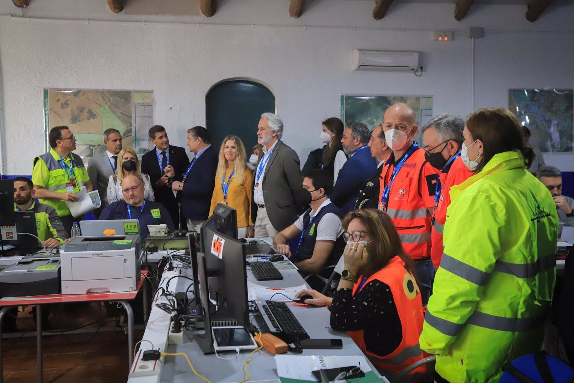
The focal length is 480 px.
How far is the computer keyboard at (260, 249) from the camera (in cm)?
363.1
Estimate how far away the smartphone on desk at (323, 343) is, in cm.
181.2
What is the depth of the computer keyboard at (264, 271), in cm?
290.4
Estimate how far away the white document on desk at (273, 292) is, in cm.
252.1
